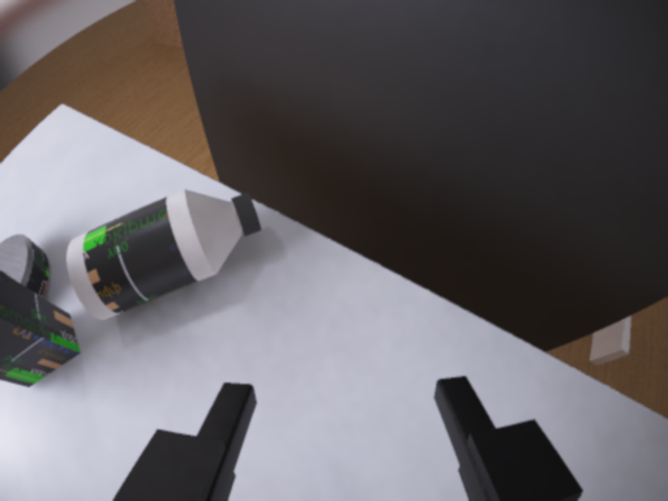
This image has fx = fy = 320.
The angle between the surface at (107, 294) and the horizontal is 62 degrees.
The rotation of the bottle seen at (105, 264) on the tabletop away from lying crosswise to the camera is 26 degrees.
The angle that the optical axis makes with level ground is 61 degrees.
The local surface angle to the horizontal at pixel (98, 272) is 33 degrees.
